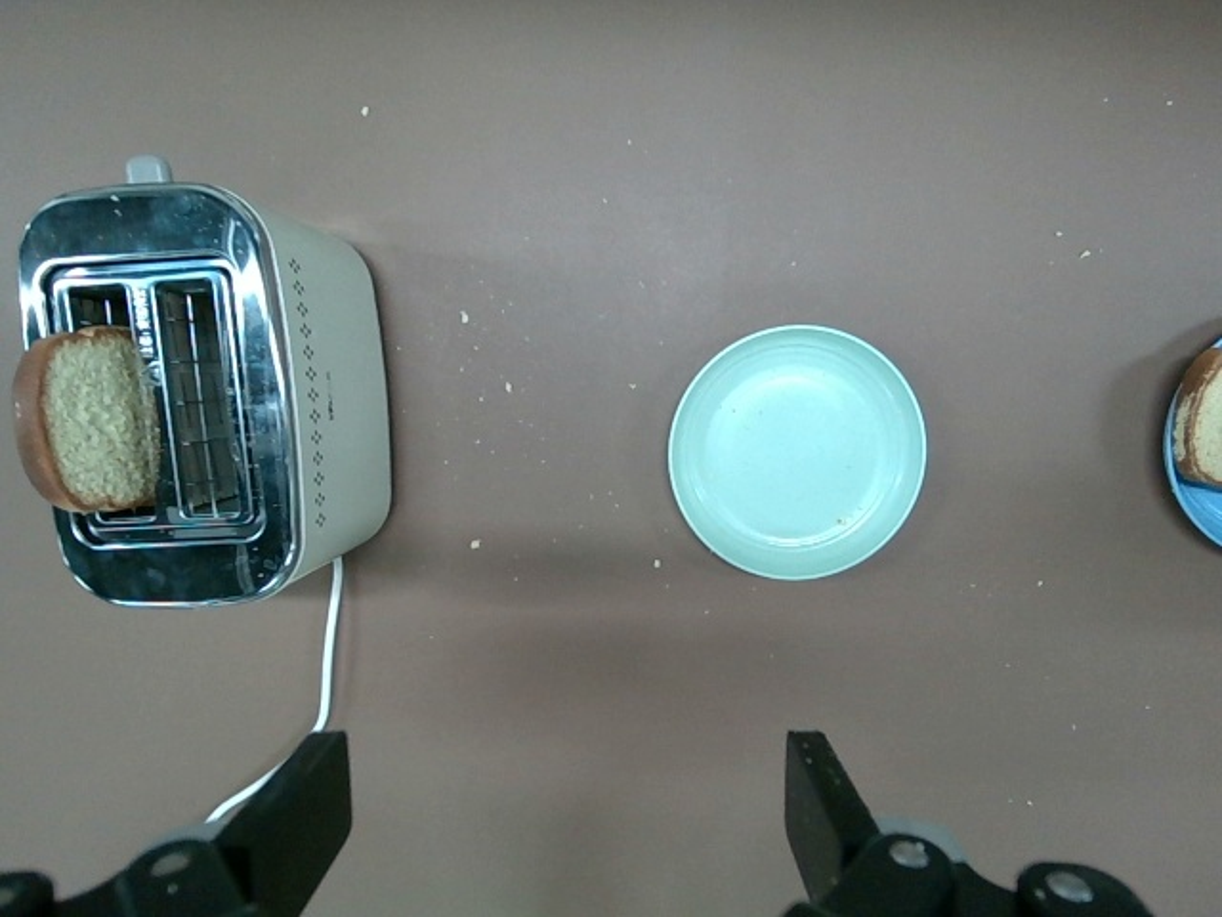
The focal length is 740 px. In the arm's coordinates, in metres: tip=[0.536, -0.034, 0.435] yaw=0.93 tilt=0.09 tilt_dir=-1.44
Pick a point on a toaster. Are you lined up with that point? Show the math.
Toaster: at (249, 310)
Going straight down, the gripper lands at: (638, 462)
Error right in the picture ≈ -0.213 m
Error up in the picture ≈ 0.117 m
Picture right, in the arm's axes = (cos(yaw), sin(yaw)) = (cos(0.93), sin(0.93)) = (0.598, 0.802)
Picture up, in the arm's axes = (-sin(yaw), cos(yaw)) = (-0.802, 0.598)
Move = error right * picture right + error up * picture up = -0.213 * (0.598, 0.802) + 0.117 * (-0.802, 0.598) = (-0.221, -0.101) m
Goal = tip + move = (0.536, -0.034) + (-0.221, -0.101) = (0.315, -0.135) m
Length of the move = sqrt((-0.221)^2 + (-0.101)^2) = 0.243 m
Lined up (within 0.02 m)? 0.243 >= 0.02, so no
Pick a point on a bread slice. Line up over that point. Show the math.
Bread slice: at (83, 392)
Going straight down, the gripper lands at: (638, 462)
Error right in the picture ≈ -0.301 m
Error up in the picture ≈ 0.074 m
Picture right, in the arm's axes = (cos(yaw), sin(yaw)) = (cos(0.93), sin(0.93)) = (0.598, 0.802)
Picture up, in the arm's axes = (-sin(yaw), cos(yaw)) = (-0.802, 0.598)
Move = error right * picture right + error up * picture up = -0.301 * (0.598, 0.802) + 0.074 * (-0.802, 0.598) = (-0.239, -0.197) m
Goal = tip + move = (0.536, -0.034) + (-0.239, -0.197) = (0.297, -0.231) m
Length of the move = sqrt((-0.239)^2 + (-0.197)^2) = 0.310 m
Lined up before the move (within 0.02 m)? 0.310 >= 0.02, so no
